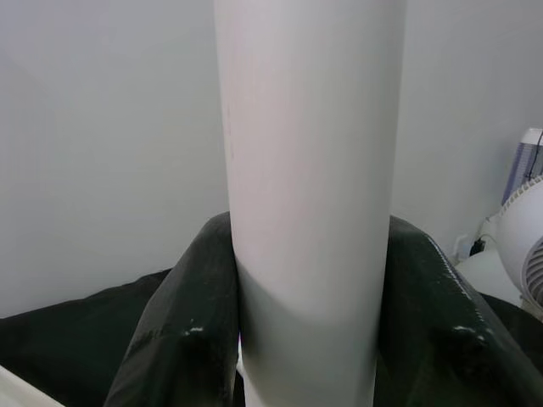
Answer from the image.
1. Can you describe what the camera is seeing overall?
A thick, smooth white cylinder stands upright in the middle of the view, with a dark, glossy shape on either side of it near the bottom. Behind it is a plain pale wall with dark material low down, and some white objects sit at the right edge.
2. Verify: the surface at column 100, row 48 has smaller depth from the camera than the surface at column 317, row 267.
Nope.
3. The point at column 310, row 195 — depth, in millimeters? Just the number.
61
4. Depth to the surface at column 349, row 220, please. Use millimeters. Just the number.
62
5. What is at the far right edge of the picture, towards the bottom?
It is a rounded white object with a grey slatted or ridged opening, which looks like a fan or similar device.
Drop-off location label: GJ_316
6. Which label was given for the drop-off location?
GJ_316
